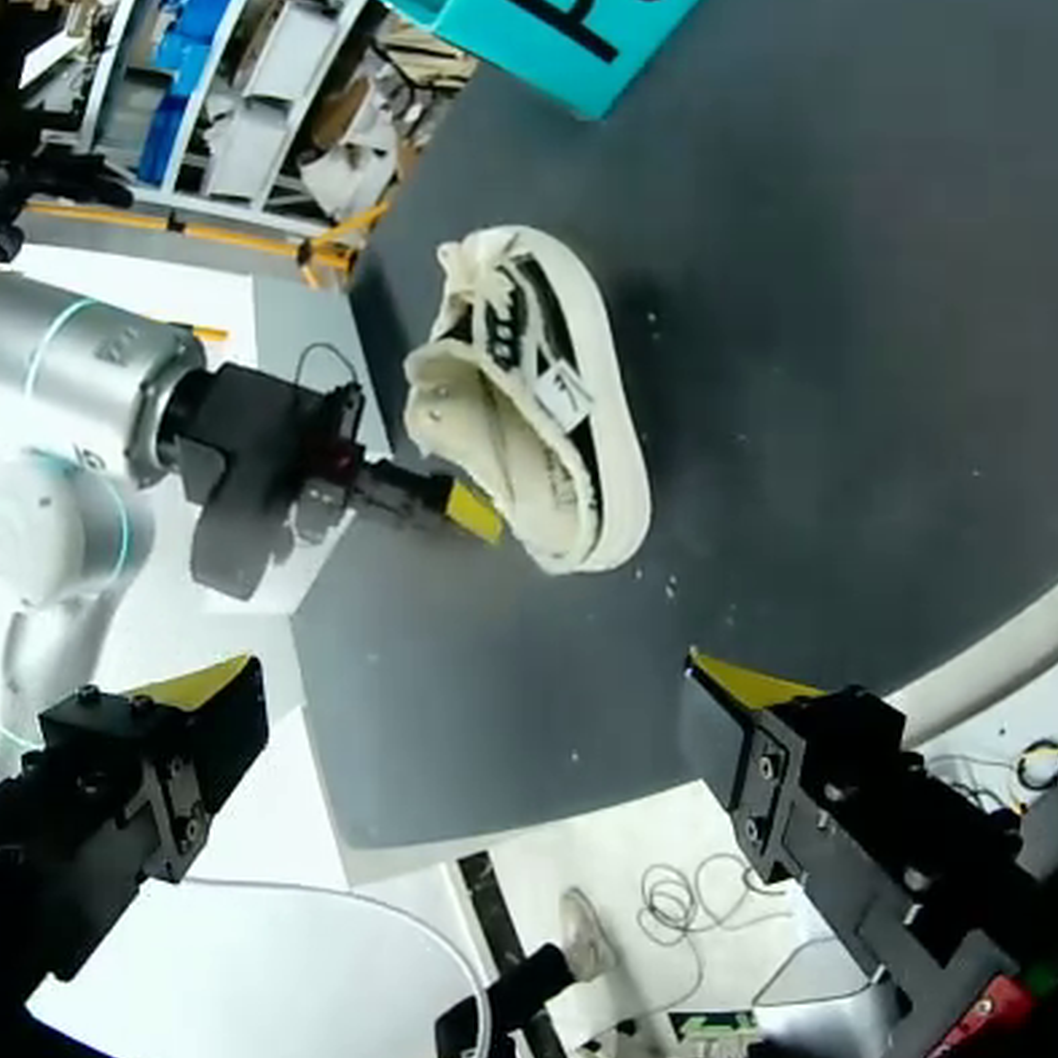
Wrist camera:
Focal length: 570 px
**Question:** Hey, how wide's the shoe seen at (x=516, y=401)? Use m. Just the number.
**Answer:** 0.133

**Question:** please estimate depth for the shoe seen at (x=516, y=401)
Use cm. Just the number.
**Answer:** 30.2

